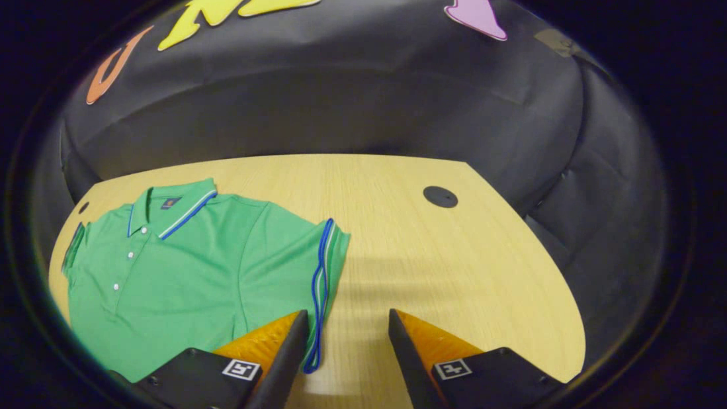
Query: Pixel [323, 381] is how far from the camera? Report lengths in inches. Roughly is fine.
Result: 4 inches.
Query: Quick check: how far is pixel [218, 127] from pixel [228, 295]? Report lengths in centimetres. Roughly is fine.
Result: 34 centimetres.
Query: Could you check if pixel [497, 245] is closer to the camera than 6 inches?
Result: No.
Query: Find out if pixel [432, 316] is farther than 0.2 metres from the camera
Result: No.
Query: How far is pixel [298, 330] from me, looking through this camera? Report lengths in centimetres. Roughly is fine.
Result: 10 centimetres.
